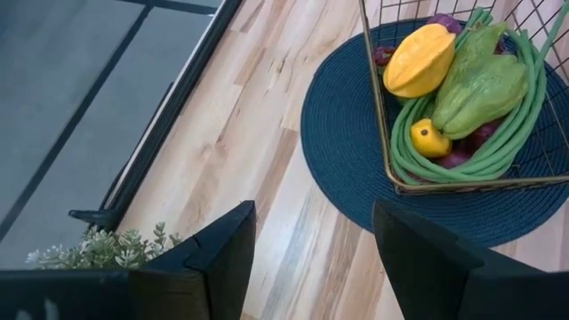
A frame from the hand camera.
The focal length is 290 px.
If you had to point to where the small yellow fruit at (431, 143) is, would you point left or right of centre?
Right.
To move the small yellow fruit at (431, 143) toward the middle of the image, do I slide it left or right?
Left.
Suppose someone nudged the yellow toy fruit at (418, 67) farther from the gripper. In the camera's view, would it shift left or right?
Right.
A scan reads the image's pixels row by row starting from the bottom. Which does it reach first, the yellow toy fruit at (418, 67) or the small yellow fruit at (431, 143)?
The small yellow fruit.
